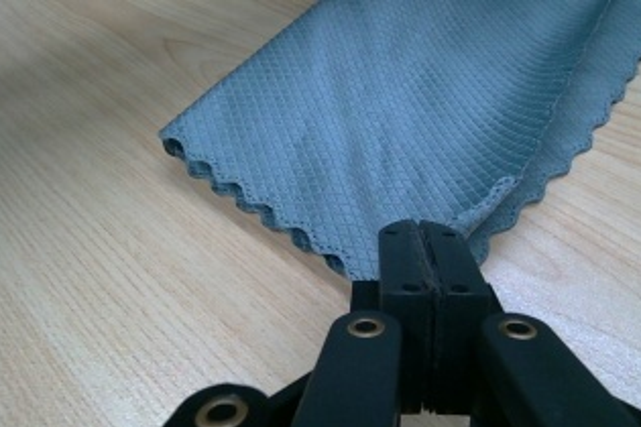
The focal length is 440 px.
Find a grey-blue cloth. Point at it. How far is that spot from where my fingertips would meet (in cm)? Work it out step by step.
Where the fingertips would meet: at (414, 269), depth ≈ 11.2 cm
Grey-blue cloth: at (412, 108), depth ≈ 15.6 cm
Forward = object depth − fingertip depth = 15.6 − 11.2 = 4.4 cm
Right of the fingertips ≈ 0.3 cm
Down from the fingertips ≈ -5.4 cm
Total distance = √(forward² + right² + down²) = √(4.4² + 0.3² + (-5.4)²) = 7.0 cm
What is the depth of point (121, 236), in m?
0.144
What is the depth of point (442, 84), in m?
0.163
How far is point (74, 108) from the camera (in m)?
0.185
